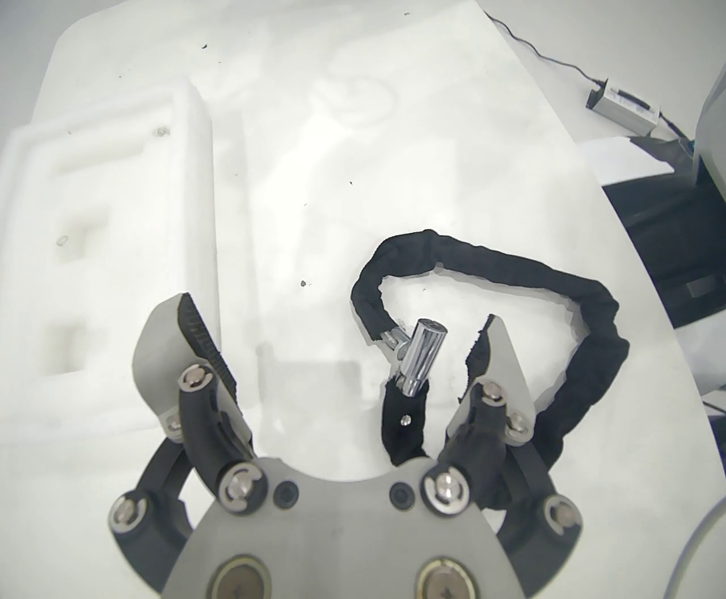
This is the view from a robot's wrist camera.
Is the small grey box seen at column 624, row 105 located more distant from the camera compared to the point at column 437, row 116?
Yes

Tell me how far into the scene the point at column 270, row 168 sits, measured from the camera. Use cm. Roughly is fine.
26

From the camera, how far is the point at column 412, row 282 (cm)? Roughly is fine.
22

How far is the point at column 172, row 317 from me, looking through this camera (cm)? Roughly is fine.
10

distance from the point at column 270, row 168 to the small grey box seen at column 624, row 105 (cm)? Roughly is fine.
153

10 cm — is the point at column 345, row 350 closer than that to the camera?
No

